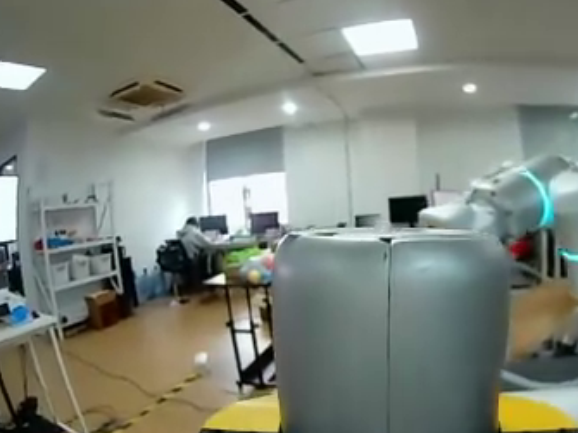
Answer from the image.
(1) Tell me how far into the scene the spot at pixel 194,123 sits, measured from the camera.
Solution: 4944 mm
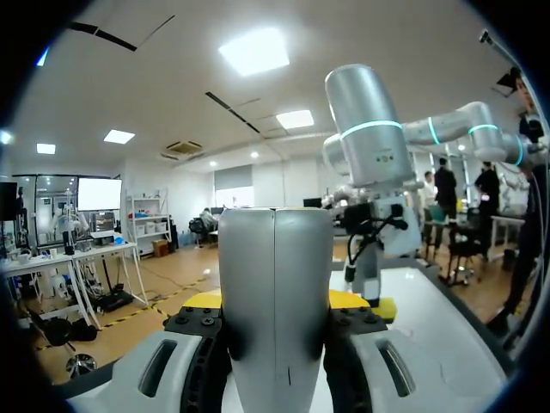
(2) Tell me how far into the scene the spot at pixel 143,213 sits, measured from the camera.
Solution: 3553 mm
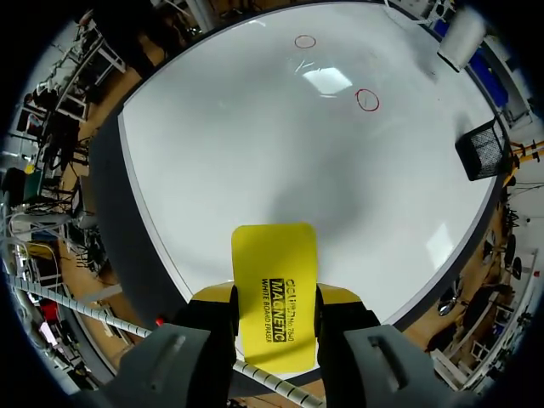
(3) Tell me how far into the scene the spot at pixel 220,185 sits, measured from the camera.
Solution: 198 mm
